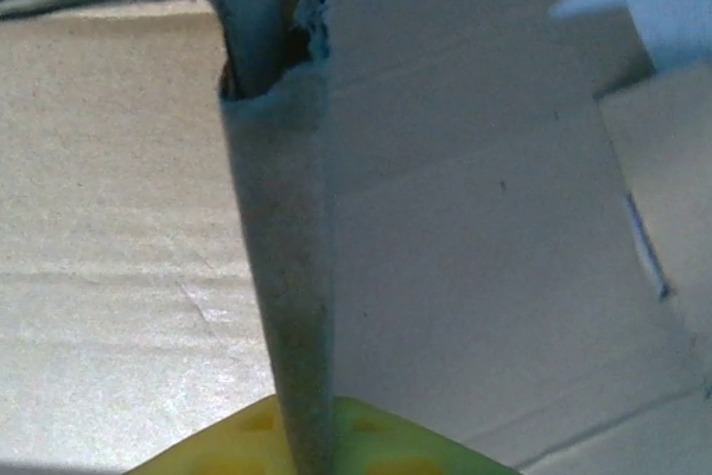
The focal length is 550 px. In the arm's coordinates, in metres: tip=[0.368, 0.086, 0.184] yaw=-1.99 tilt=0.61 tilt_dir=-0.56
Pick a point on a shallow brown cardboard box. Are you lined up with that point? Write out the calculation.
Shallow brown cardboard box: pixel (62, 318)
Spot straight below the gripper: (282, 352)
Error right in the picture: about -0.087 m
Error up in the picture: about 0.017 m
Picture right, in the arm's axes = (cos(yaw), sin(yaw)) = (cos(-1.99), sin(-1.99)) = (-0.407, -0.913)
Picture up, in the arm's axes = (-sin(yaw), cos(yaw)) = (0.913, -0.407)
Move = error right * picture right + error up * picture up = -0.087 * (-0.407, -0.913) + 0.017 * (0.913, -0.407) = (0.051, 0.073) m
New position = tip + move = (0.368, 0.086) + (0.051, 0.073) = (0.419, 0.159) m
Length of the move = sqrt(0.051^2 + 0.073^2) = 0.089 m
Lined up (within 0.02 m)? 0.089 >= 0.02, so no
